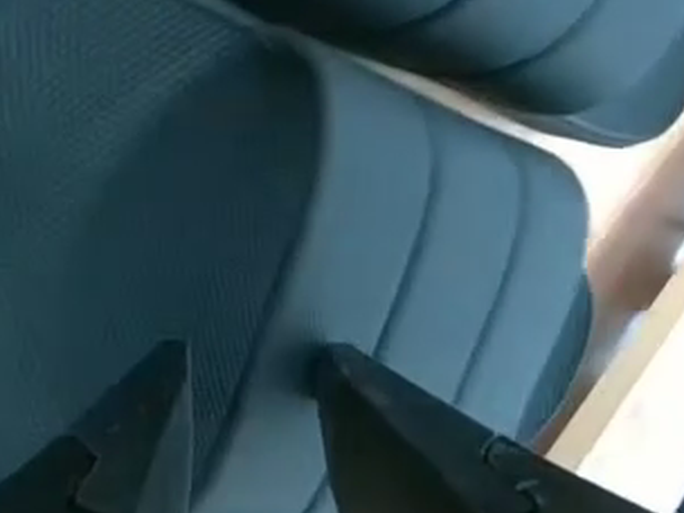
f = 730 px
- How much farther away does the surface at <673, 453> sit than the surface at <291, 102>?
A: 0.483 meters
B: 0.294 meters
- B: 0.294 meters
- Estimate how far the surface at <192, 34> lies from the surface at <23, 352> in the physical scene.
A: 0.080 meters
B: 0.124 meters
C: 0.033 meters
D: 0.051 meters
- D: 0.051 meters
- What distance is the surface at <192, 34> from the camera at?
A: 0.195 meters
B: 0.368 meters
C: 0.103 meters
- C: 0.103 meters
- Report the depth value at the surface at <361, 502>.
A: 0.132 meters
B: 0.091 meters
- B: 0.091 meters
- Has the surface at <129, 399> got more than 0.16 meters of space between it and the camera?
A: No
B: Yes
- A: No
- Tell me how far into the scene the surface at <23, 352> sits, measured from the camera.
A: 0.094 meters
B: 0.288 meters
C: 0.165 meters
- A: 0.094 meters
- Estimate the camera's range to the surface at <138, 68>.
A: 0.173 meters
B: 0.099 meters
- B: 0.099 meters
